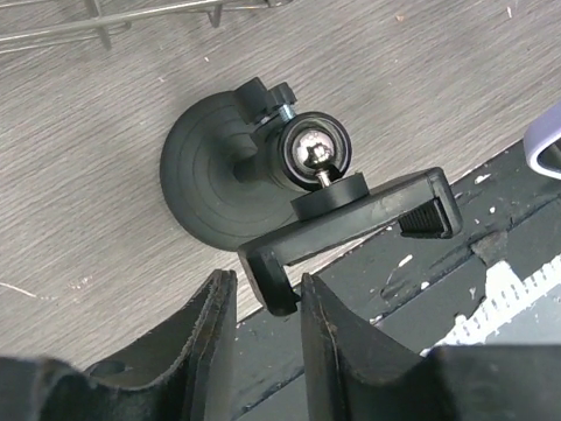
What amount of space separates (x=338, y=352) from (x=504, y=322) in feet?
1.185

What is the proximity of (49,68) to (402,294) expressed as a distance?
0.989ft

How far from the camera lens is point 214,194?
12.25 inches

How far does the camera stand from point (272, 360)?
1.112ft

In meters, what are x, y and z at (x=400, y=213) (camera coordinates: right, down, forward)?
(0.039, 0.001, 0.148)

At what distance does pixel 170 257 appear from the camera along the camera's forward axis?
320mm

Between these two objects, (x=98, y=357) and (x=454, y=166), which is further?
(x=454, y=166)

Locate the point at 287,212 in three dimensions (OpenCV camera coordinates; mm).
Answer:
(5, 2, 329)

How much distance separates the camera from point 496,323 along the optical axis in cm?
38.5

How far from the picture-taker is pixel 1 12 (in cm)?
28.9

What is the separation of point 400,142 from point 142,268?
8.47 inches

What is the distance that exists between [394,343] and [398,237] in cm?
28.1

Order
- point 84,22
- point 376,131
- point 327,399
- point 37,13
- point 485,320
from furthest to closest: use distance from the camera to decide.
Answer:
1. point 485,320
2. point 376,131
3. point 37,13
4. point 84,22
5. point 327,399

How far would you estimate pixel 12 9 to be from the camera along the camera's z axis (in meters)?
0.290

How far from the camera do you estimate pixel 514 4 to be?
381 millimetres

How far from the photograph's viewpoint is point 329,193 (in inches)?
5.90

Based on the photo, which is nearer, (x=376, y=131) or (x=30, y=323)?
(x=30, y=323)

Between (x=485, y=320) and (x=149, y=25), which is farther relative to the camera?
(x=485, y=320)

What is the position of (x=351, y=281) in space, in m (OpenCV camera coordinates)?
(0.055, 0.055, 0.352)

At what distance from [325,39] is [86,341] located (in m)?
0.274

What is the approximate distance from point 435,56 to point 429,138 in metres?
0.064

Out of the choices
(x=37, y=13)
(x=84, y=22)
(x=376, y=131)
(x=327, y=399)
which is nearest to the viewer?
(x=327, y=399)

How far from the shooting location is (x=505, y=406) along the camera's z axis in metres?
0.032
